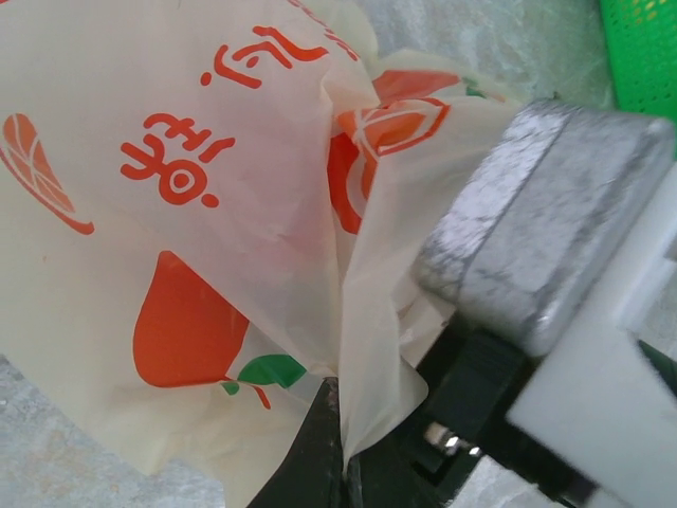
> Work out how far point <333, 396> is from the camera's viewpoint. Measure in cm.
8.1
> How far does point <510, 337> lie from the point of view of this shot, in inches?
2.4
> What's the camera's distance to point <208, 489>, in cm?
26.6
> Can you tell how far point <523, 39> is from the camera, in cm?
33.4
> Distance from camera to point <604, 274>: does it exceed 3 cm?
Yep.
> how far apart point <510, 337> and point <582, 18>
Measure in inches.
15.6
